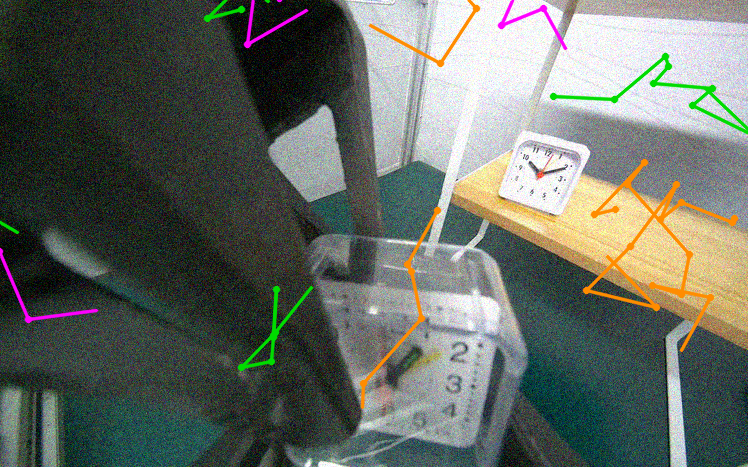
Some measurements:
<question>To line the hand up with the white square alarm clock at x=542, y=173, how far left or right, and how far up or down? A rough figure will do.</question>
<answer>right by 6 in, then up by 1 in</answer>
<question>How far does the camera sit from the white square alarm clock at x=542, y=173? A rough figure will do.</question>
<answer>10 in</answer>
